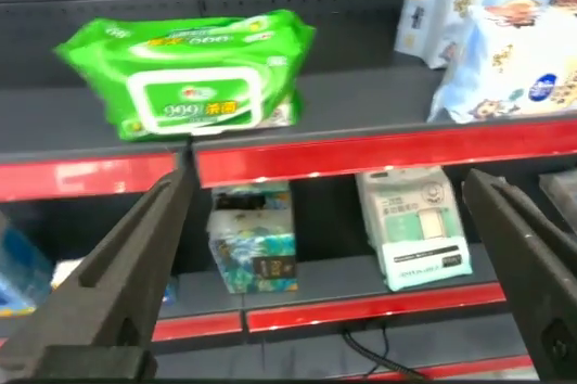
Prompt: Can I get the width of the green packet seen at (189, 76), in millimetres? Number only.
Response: 107

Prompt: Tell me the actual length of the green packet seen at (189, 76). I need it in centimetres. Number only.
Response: 19.0

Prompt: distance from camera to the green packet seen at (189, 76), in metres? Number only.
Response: 0.316

